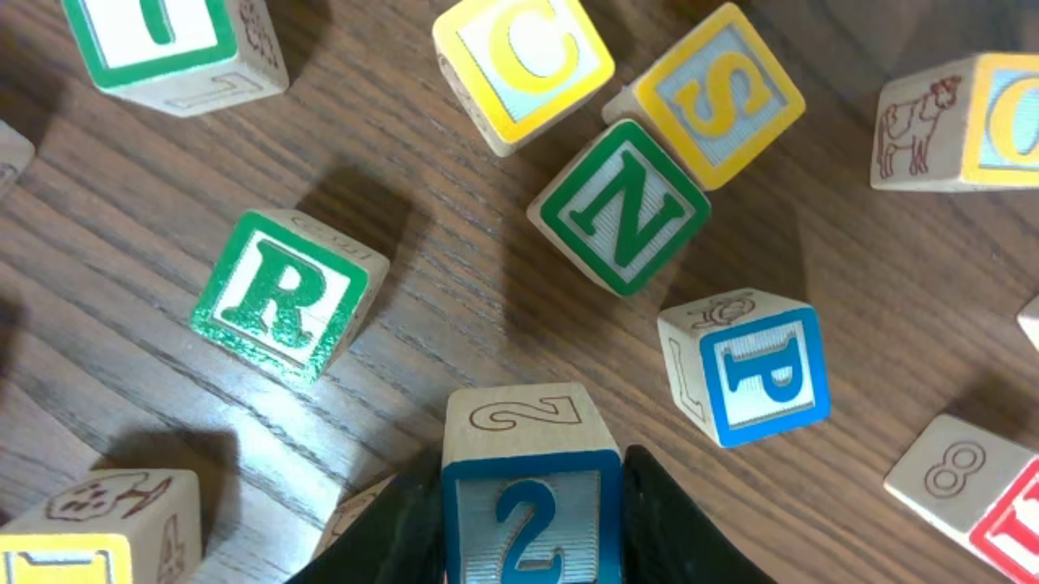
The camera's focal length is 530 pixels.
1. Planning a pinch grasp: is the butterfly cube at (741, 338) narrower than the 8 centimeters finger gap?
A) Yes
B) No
A
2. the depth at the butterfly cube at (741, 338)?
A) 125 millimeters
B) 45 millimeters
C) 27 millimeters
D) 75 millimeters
A
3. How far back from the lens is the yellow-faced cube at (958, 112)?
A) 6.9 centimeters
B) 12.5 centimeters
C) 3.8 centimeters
B
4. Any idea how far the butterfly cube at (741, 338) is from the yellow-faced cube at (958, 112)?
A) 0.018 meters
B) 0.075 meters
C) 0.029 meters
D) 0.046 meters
B
